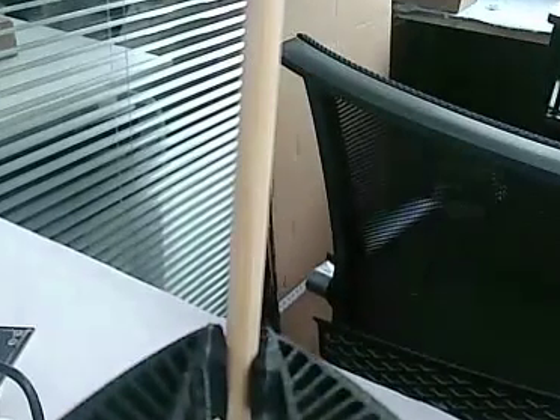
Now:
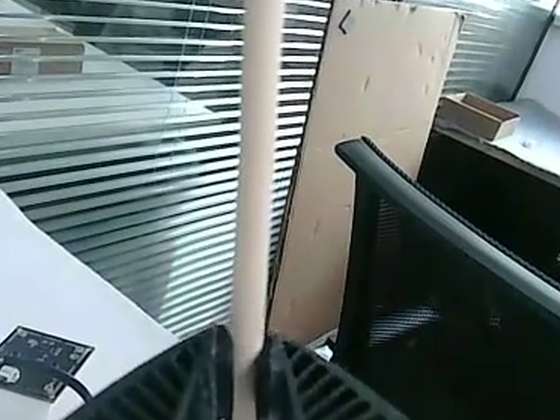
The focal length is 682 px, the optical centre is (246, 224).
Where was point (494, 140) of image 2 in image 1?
[459, 12]
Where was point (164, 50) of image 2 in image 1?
[90, 2]
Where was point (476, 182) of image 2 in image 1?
[451, 60]
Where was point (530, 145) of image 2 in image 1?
[497, 7]
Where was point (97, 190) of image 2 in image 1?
[63, 165]
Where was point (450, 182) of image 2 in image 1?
[424, 67]
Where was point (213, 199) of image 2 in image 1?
[186, 144]
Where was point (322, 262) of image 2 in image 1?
[314, 180]
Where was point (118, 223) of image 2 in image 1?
[95, 193]
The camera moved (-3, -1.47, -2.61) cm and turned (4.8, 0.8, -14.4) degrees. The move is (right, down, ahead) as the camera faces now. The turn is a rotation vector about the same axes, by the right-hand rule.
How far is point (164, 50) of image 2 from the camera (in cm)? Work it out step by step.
Same point in image 1: (90, 2)
Lens distortion: small
Without the rotation = (90, 2) rotated by (-4.8, -0.8, 14.4) degrees = (136, 31)
Disparity in x = 136 - 164 = -28 px
Pixels from centre = 136 - 246 = -110 px
Depth = (focal length × move right - pixels from centre × move ahead) / disparity = (682 × (-3) - (-110) × (-2.61)) / (-28) = (-2046 - 287.1) / (-28) = -2333.1 / (-28) = 83.3 cm
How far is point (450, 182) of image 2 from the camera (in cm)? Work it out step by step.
Same point in image 1: (424, 67)
Lens distortion: small
Without the rotation = (424, 67) rotated by (-4.8, -0.8, 14.4) degrees = (438, 173)
Disparity in x = 438 - 450 = -12 px
Pixels from centre = 438 - 246 = 192 px
Depth = (focal length × move right - pixels from centre × move ahead) / disparity = (682 × (-3) - 192 × (-2.61)) / (-12) = (-2046 - (-501.12)) / (-12) = -1544.88 / (-12) = 128.7 cm
